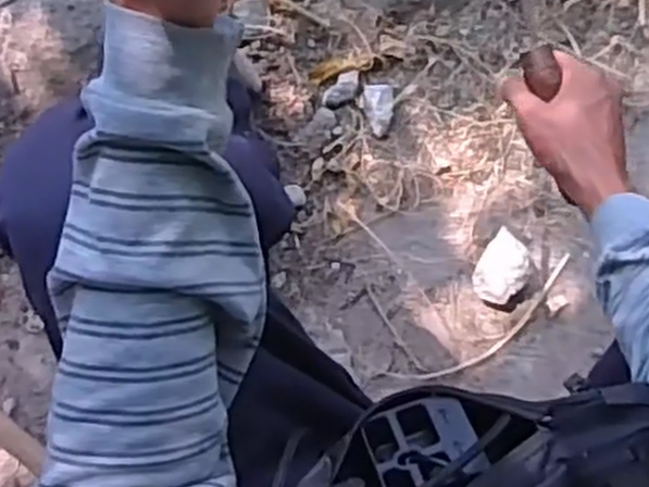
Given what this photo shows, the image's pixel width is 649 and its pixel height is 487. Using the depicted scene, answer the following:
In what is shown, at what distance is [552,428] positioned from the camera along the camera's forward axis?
0.45m

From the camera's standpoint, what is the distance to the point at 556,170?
0.65 metres

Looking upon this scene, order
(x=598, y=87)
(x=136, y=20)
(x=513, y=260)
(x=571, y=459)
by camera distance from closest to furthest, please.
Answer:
1. (x=136, y=20)
2. (x=571, y=459)
3. (x=598, y=87)
4. (x=513, y=260)

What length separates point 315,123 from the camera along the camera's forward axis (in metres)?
0.97

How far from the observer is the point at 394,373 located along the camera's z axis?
97.0 cm

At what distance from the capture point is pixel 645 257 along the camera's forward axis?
553mm

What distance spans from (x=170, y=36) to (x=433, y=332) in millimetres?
670

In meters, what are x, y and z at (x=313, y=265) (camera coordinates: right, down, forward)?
(-0.013, 0.026, 0.981)

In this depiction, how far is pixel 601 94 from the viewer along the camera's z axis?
2.175 ft

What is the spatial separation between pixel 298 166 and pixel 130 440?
0.62 metres

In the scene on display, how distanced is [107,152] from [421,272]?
25.00 inches

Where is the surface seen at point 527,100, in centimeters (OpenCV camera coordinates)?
(16.3, -11.4, 67.1)

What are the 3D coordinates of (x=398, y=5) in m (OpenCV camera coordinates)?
(0.083, -0.266, 0.941)

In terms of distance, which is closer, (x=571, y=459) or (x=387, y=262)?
(x=571, y=459)

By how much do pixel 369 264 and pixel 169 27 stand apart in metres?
0.65

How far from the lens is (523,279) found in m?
0.94

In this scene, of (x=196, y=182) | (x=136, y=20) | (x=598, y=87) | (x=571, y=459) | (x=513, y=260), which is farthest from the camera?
(x=513, y=260)

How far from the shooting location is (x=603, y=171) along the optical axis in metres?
0.63

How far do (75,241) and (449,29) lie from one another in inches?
25.92

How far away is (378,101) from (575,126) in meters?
0.35

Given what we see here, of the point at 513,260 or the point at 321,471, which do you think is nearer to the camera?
the point at 321,471

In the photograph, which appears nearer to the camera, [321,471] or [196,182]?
[196,182]

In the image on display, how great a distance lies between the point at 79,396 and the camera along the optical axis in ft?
1.29
